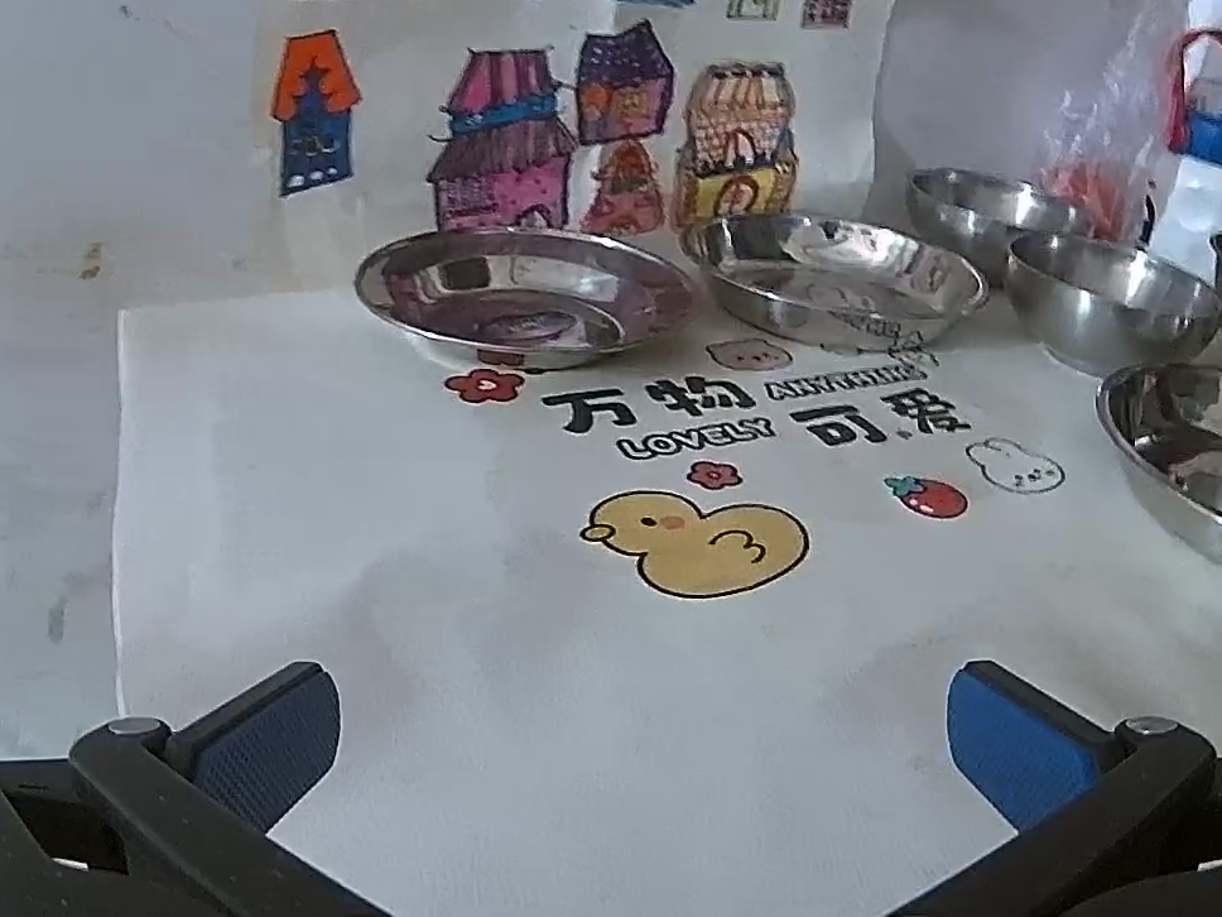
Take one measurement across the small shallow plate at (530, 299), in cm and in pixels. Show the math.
Actual size ≈ 15.7 cm
Edges: (357, 293), (692, 306)
Size in pixels = √((692 - 357)² + (306 - 293)²) = 335 px
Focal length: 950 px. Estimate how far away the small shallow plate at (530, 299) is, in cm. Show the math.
Distance = focal length × actual size / size in pixels = 950 × 15.7 / 335 = 44.5 cm
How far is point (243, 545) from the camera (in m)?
0.285
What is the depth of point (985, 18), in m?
0.581
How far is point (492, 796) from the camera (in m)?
0.211
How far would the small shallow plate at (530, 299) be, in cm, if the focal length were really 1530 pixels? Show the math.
Distance = focal length × actual size / size in pixels = 1530 × 15.7 / 335 = 71.7 cm
